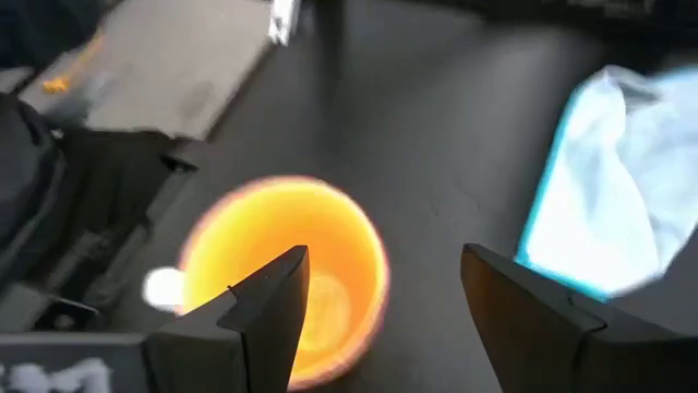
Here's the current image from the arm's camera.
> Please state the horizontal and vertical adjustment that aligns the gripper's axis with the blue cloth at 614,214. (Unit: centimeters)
In the end effector's frame, pointing the fingers straight at the blue cloth at 614,214 calls for a shift of 17.0cm to the right and 3.9cm down.
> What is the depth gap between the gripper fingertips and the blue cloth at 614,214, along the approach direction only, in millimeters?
I'd say 126mm.
